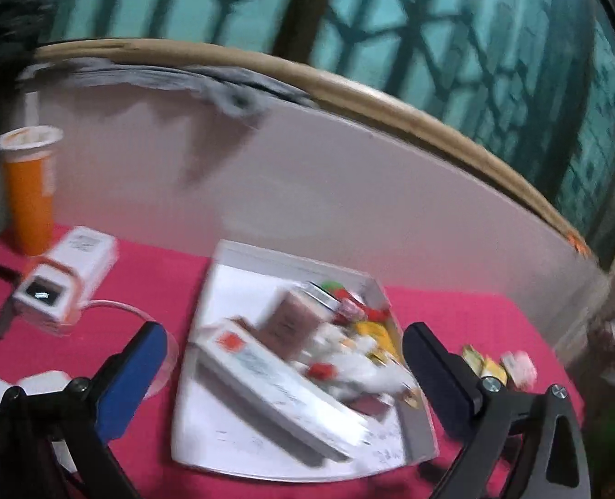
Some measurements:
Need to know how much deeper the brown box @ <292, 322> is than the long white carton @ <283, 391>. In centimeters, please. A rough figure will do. 4 cm
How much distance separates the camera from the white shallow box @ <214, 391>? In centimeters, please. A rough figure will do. 25 cm
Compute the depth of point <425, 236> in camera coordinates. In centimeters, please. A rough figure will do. 48 cm
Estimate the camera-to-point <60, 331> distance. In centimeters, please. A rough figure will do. 20 cm
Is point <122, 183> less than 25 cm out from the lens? No
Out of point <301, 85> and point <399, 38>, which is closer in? Point <301, 85>
